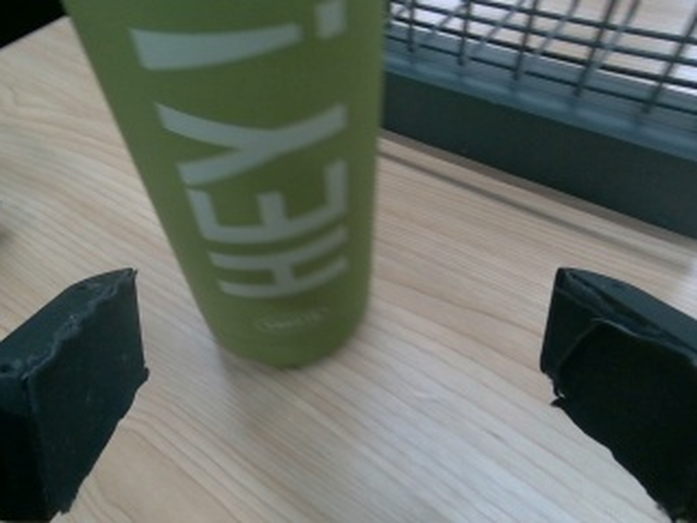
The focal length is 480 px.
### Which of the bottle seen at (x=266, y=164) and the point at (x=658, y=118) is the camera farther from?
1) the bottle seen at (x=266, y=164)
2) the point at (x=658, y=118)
2

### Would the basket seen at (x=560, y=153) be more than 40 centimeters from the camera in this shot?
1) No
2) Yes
1

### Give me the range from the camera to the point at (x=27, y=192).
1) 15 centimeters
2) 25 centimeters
2

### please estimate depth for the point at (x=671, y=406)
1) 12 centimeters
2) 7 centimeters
2

